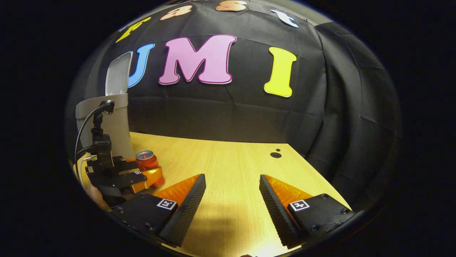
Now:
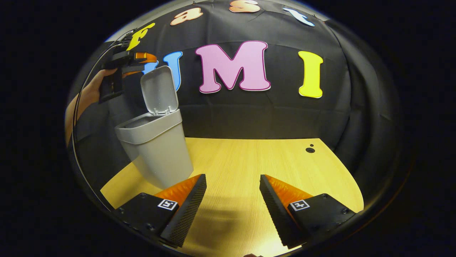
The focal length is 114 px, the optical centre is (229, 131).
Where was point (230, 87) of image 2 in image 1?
[188, 78]
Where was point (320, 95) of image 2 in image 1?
[289, 94]
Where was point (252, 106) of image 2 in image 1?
[209, 101]
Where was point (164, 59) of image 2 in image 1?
[138, 50]
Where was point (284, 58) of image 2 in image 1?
[252, 52]
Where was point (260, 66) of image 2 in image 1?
[223, 59]
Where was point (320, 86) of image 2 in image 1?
[289, 84]
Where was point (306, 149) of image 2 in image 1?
[271, 153]
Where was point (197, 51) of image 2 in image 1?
[167, 43]
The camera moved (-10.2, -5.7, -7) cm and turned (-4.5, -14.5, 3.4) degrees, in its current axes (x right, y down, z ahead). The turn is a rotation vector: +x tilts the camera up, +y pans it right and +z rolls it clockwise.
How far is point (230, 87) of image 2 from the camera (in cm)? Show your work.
Same point in image 1: (188, 78)
Lens distortion: too large to triangulate
Depth ≈ 59.3 cm
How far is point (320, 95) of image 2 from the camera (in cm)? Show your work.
Same point in image 1: (289, 94)
Lens distortion: too large to triangulate
Depth ≈ 53.8 cm
